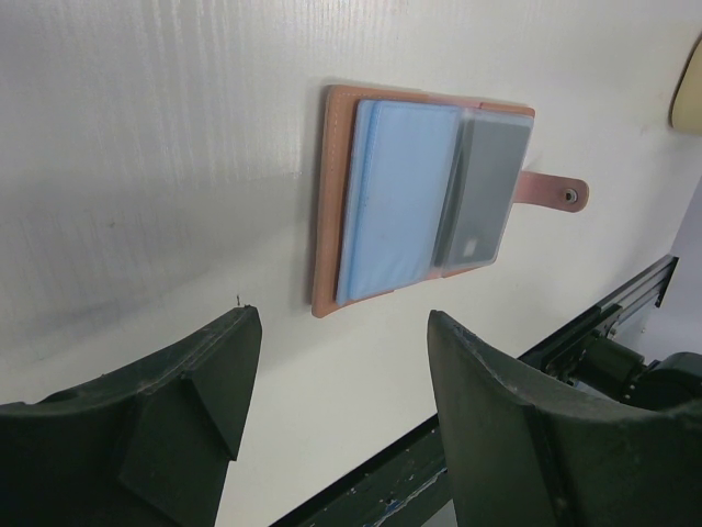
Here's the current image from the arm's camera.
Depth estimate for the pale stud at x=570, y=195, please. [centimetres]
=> I'd estimate 27.3cm.
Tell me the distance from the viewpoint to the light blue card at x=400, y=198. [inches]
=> I'd say 8.2in.
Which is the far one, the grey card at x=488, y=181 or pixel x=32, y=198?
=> Farther: the grey card at x=488, y=181
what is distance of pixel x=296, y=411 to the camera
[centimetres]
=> Depth: 23.3cm.
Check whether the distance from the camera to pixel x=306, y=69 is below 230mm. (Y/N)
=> Y
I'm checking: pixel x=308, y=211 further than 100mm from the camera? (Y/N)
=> Y
